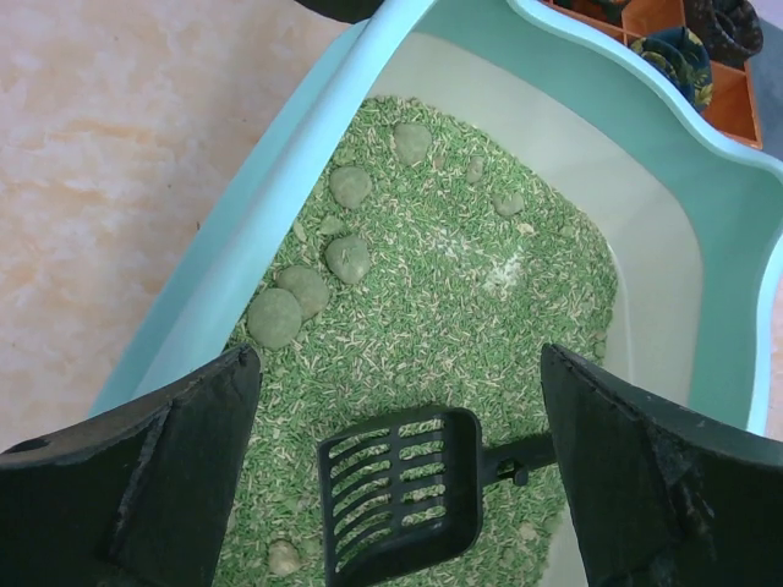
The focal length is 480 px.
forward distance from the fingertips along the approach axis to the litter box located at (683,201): 20.1 cm
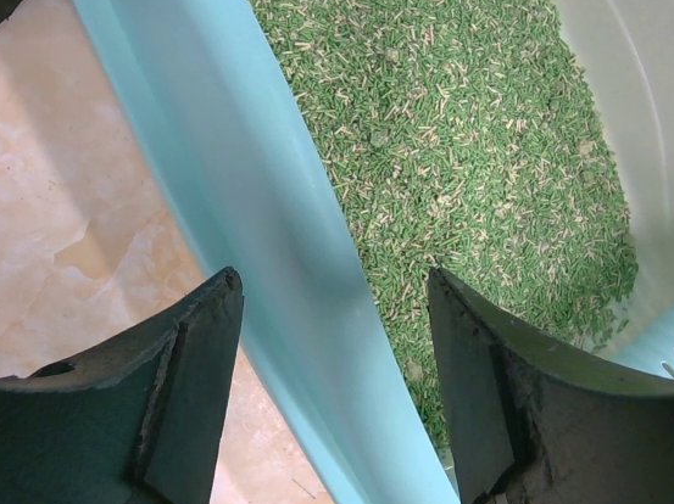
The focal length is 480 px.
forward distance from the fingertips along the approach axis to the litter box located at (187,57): 5.2 cm
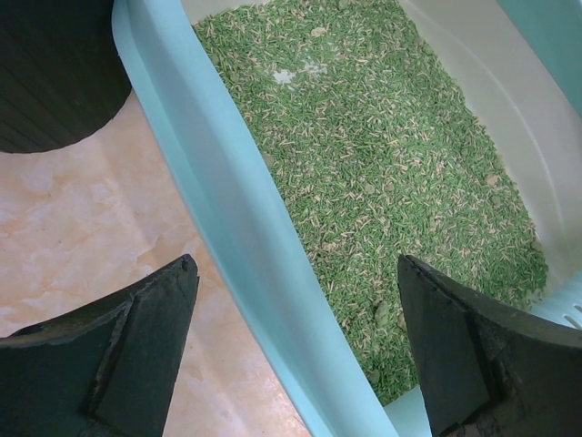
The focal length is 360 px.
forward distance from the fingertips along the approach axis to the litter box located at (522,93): 23.6 cm
